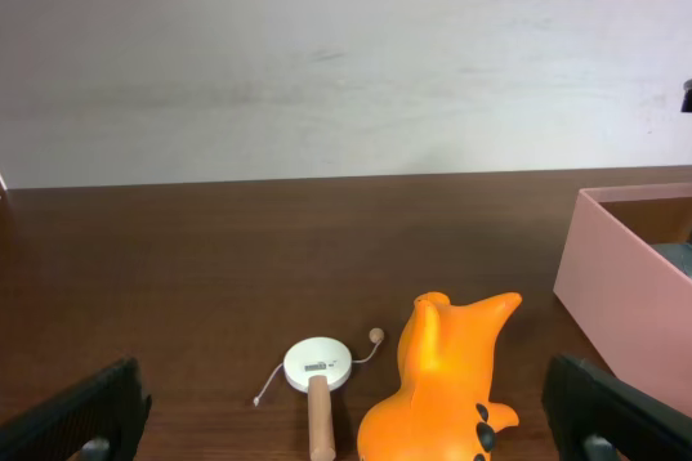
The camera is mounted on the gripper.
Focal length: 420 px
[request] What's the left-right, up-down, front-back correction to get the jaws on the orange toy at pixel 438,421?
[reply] 0.05 m right, then 0.10 m down, then 0.07 m forward.
